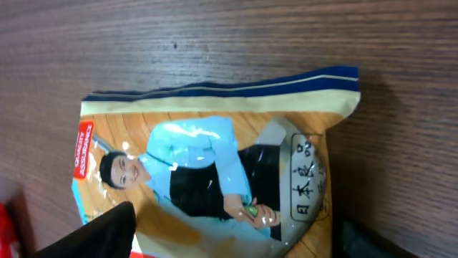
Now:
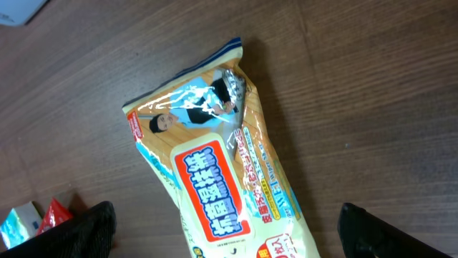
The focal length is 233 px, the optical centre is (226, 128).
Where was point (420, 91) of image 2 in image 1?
out of view
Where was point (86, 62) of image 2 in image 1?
[88, 18]
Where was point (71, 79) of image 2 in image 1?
[59, 32]
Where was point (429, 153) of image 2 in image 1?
out of view
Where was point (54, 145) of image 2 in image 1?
[13, 113]
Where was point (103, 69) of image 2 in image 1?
[109, 44]
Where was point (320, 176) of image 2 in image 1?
out of view
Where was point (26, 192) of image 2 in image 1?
out of view
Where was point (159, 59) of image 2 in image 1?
[213, 79]
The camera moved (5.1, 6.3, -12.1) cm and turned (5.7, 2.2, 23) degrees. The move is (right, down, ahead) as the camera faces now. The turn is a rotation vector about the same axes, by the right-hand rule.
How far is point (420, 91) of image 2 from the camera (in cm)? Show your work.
In image 1: out of view, so can't triangulate
Estimated depth ≈ 16.2 cm
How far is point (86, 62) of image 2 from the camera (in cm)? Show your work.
In image 1: (88, 18)
Lens distortion: small
Without the rotation = (88, 18) rotated by (-5.7, -2.2, -23) degrees = (52, 105)
Shift in y = 105 − 62 = 43 px
Pixels from centre = 105 − 128 = -23 px
Depth = (focal length × move down − pixels from centre × move ahead) / shift = (233 × 6.3 − (-23) × (-12.1)) / 43 = (1467.9 − 278.3) / 43 = 1189.6 / 43 = 27.7 cm
